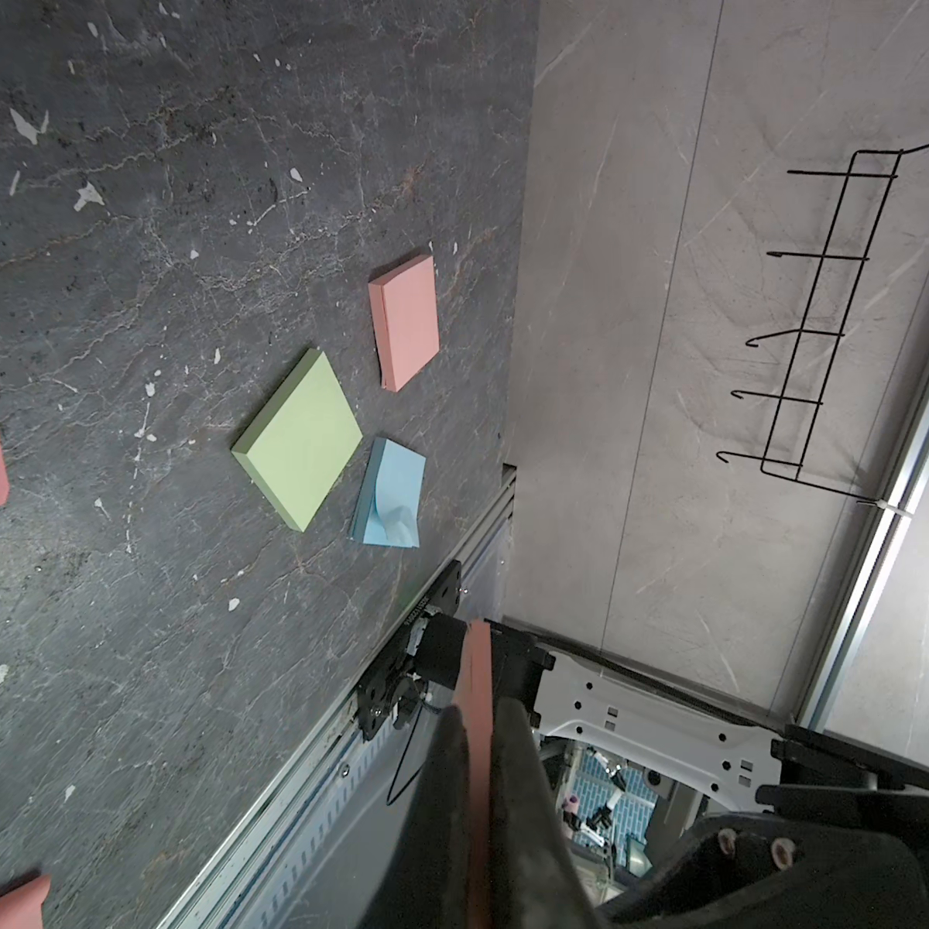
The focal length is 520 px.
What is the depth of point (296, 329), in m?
0.301
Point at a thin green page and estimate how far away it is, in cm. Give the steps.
Location: (295, 450)
Endpoints: (264, 493), (343, 393)
Span in the image = √((343 - 264)² + (493 - 393)²) = 127 px
True span ≈ 7.8 cm
Distance from the camera = focal length · true span / span in the image = 520 · 7.8 / 127 = 31.9 cm
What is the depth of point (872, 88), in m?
0.509
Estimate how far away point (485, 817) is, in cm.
7.4
